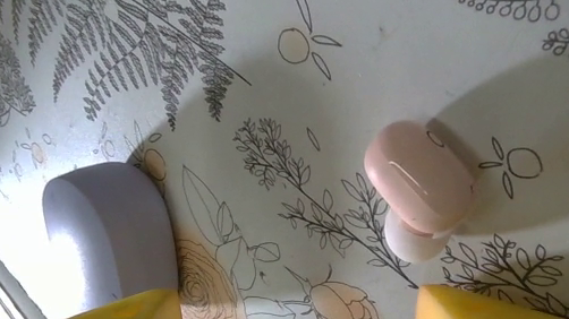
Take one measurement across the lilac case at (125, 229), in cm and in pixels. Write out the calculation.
Physical size ≈ 3.8 cm
Endpoints: (51, 247), (169, 219)
Apparent size = sqrt((169 - 51)^2 + (247 - 219)^2) = 121 px
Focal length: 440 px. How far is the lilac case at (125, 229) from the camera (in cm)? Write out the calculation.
Depth = focal length * physical size / apparent size = 440 * 3.8 / 121 = 13.8 cm
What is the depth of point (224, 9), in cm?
10.8
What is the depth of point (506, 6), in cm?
7.2
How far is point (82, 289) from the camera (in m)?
0.13
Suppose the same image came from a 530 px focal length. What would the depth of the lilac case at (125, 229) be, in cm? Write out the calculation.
Depth = focal length * physical size / apparent size = 530 * 3.8 / 121 = 16.6 cm
